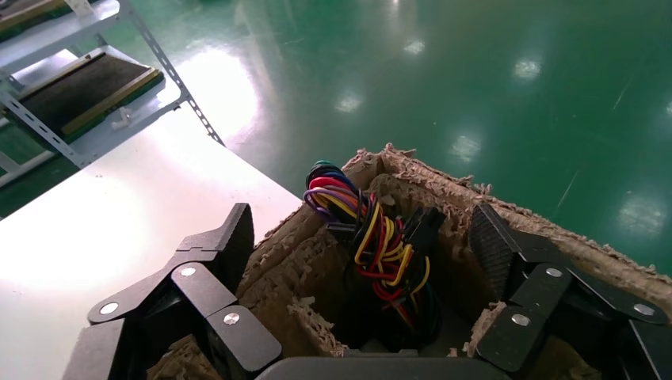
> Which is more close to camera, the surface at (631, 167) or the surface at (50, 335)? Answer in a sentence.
That would be the surface at (50, 335).
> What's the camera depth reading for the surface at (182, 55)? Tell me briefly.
Around 2.89 metres.
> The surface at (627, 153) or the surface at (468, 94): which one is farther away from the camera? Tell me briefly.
Farther: the surface at (468, 94)
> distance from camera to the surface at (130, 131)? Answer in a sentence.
I'd estimate 1.32 metres.
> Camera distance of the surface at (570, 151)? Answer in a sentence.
I'd say 1.35 metres.
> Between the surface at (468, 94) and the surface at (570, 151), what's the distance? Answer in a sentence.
It's about 0.55 metres.
